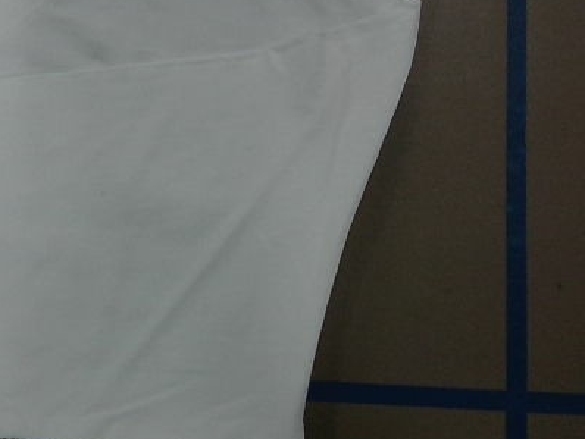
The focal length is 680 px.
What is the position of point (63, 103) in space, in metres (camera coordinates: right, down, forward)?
(-0.123, -0.062, 0.357)

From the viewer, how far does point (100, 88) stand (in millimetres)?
357

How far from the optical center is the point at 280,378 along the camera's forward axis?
1.141 feet

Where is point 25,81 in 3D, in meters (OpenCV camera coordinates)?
(-0.145, -0.075, 0.358)

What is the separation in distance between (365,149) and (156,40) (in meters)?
0.126

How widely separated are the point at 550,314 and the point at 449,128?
105mm

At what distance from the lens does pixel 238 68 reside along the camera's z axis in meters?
0.355

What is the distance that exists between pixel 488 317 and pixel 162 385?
167 millimetres

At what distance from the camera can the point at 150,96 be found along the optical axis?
1.167 feet

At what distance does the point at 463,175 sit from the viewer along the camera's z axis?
1.153 feet

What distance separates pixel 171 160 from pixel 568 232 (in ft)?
0.672

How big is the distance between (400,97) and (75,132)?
17.3cm

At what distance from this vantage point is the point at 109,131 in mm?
356

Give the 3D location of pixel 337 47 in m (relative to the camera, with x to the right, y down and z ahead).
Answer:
(0.024, -0.091, 0.354)

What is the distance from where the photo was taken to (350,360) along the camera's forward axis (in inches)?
13.77

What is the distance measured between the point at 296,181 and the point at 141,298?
10.0 cm

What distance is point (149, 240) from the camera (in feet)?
1.157

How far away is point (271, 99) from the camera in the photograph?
354 millimetres
